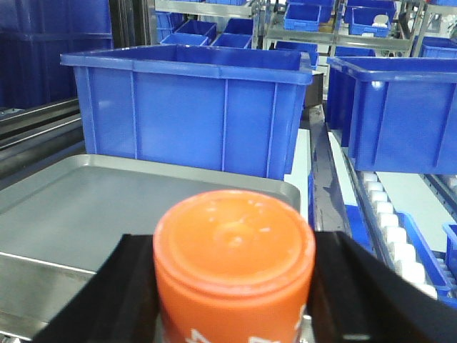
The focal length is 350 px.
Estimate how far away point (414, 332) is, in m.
0.07
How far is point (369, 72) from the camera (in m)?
0.56
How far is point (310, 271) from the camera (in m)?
0.10
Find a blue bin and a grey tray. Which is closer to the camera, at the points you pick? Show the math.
Blue bin: pixel (210, 107), depth ≈ 50.5 cm
Grey tray: pixel (67, 214), depth ≈ 42.5 cm
Depths: 42.5 < 50.5
Answer: grey tray
